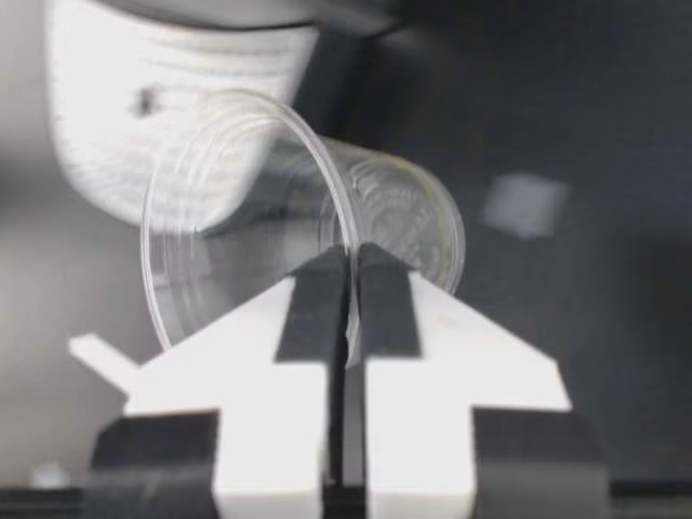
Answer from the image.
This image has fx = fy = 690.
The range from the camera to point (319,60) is 0.266 metres.
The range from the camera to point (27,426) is 0.472 metres.
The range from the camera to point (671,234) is 0.207 metres.
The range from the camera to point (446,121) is 0.257 metres.
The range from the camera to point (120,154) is 0.377 metres.
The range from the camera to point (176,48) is 0.325 metres.
